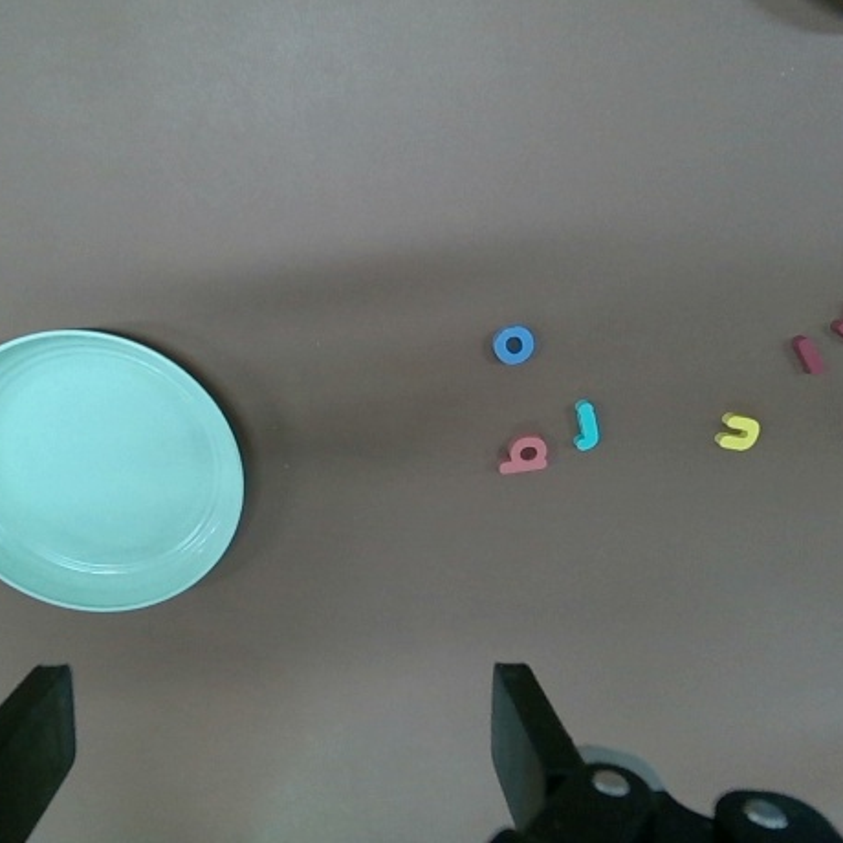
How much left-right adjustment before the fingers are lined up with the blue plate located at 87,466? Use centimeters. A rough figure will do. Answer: Left 15 cm.
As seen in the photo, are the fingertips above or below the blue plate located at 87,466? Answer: Below.
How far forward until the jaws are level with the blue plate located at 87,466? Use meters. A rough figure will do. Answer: ~0.31 m.
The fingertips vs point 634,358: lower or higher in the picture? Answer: Lower.
